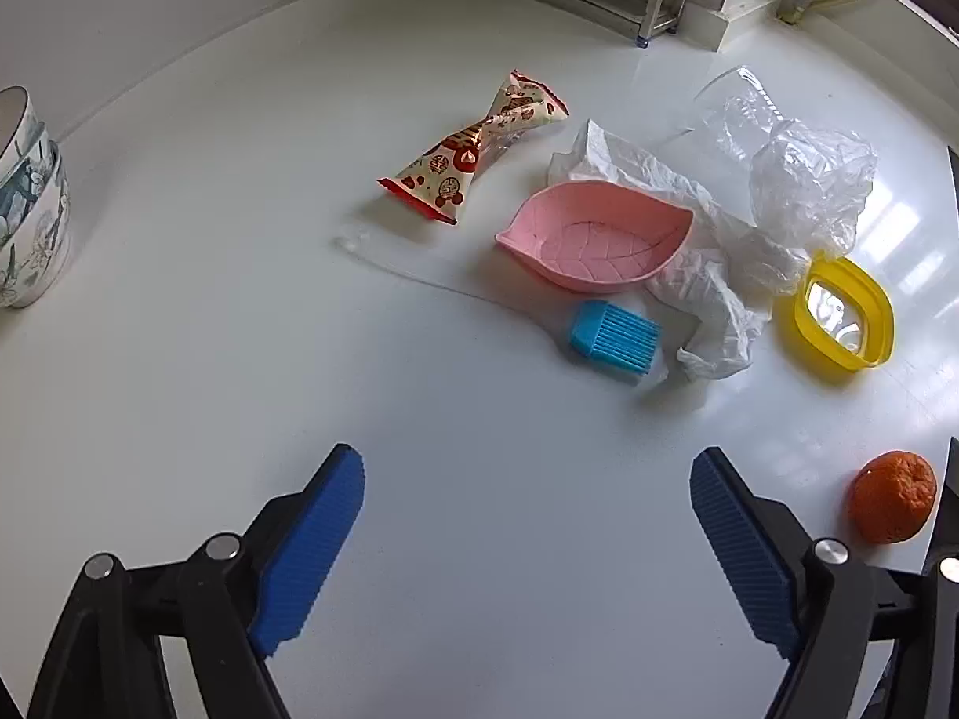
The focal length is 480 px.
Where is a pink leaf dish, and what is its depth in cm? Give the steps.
Position in the image: (587, 234)
Opposite edges: (519, 209), (666, 263)
Size in pixels = sqrt((666 - 519)^2 + (263 - 209)^2) = 157 px
Actual size: about 7.8 cm
Depth = focal length * actual size / size in pixels = 480 * 7.8 / 157 = 23.8 cm
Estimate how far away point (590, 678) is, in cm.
14.3
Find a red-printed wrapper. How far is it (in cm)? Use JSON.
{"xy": [434, 185], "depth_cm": 23.4}
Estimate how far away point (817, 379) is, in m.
0.224
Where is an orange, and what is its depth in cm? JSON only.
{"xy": [896, 485], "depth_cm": 16.5}
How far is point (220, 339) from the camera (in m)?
0.192
